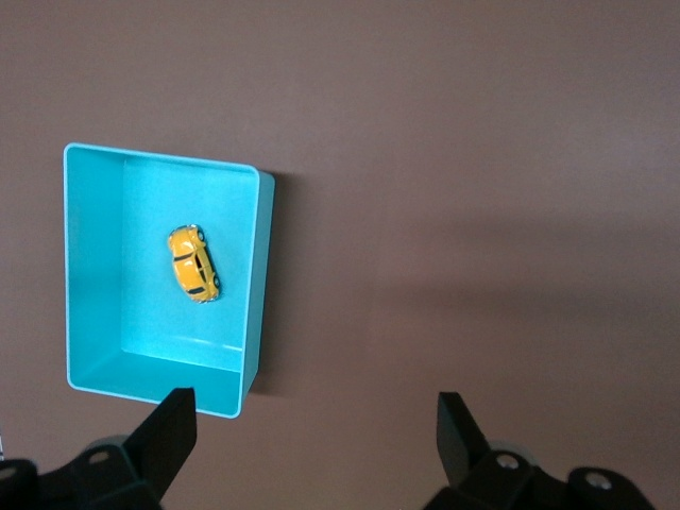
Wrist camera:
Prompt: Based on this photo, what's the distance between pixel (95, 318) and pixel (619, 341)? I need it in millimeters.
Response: About 728 millimetres.

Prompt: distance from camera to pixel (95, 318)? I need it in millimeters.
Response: About 574 millimetres.

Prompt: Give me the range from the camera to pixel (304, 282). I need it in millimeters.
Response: Approximately 588 millimetres.

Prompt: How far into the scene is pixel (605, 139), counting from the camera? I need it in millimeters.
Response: About 513 millimetres.

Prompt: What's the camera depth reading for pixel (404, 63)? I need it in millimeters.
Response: It's 520 millimetres away.

